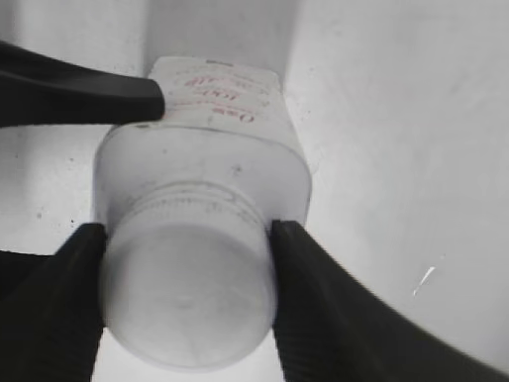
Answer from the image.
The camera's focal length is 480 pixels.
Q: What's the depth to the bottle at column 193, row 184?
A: Depth: 106 mm.
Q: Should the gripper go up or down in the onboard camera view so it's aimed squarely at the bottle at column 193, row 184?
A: Shift up, then it points at the bottle at column 193, row 184.
